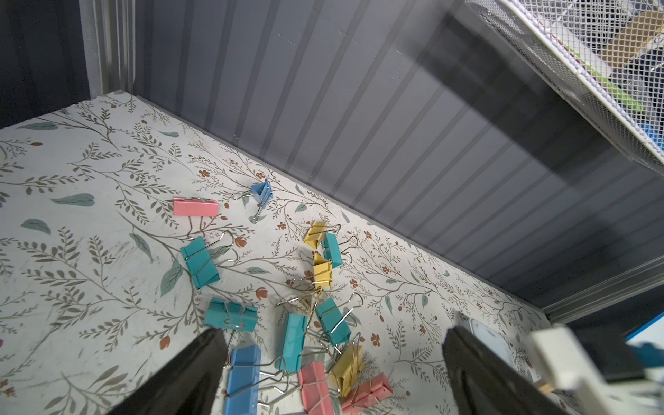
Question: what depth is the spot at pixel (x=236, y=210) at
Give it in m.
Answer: 0.350 metres

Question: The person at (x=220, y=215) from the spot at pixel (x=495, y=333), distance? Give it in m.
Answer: I can't find the person in this picture.

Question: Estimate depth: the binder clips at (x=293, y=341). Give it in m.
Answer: 0.255 metres

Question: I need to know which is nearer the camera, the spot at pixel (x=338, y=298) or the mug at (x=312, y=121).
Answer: I can't answer that: there isn't a mug in the photo.

